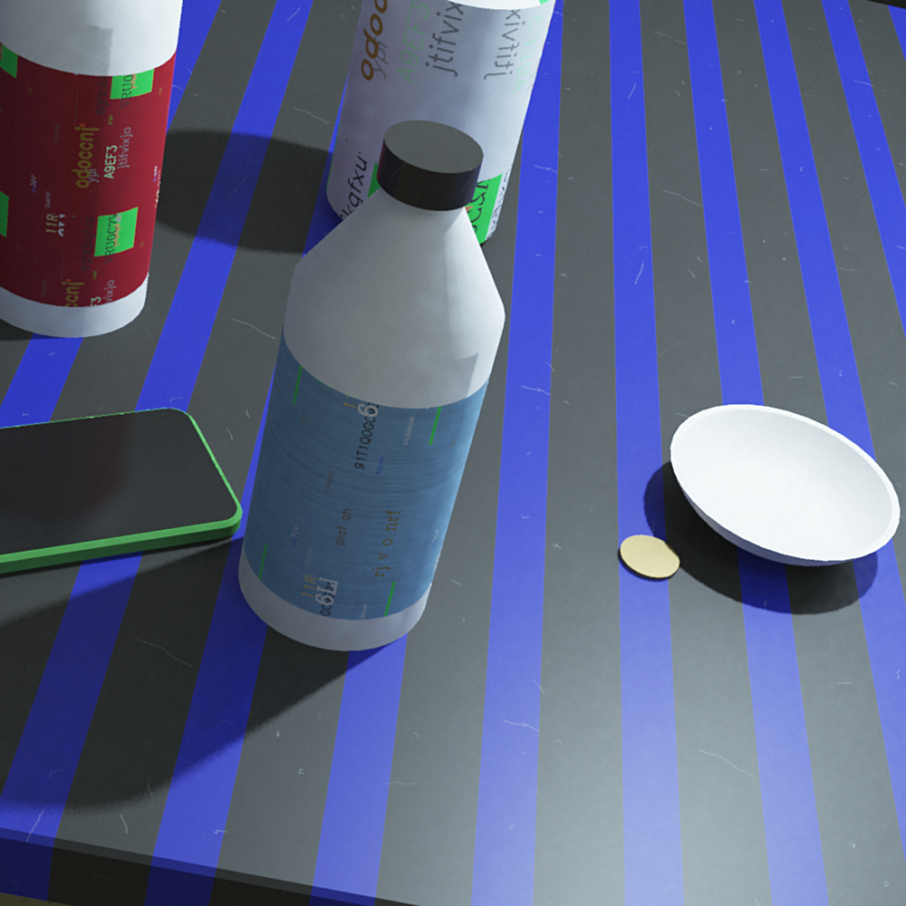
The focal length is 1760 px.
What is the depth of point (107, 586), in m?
0.60
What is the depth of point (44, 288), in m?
0.69
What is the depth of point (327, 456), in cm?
55.2
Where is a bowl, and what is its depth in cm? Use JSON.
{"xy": [784, 486], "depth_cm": 72.3}
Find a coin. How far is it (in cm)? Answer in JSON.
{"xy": [649, 557], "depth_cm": 67.3}
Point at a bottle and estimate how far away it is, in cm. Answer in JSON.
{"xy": [374, 402], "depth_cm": 53.6}
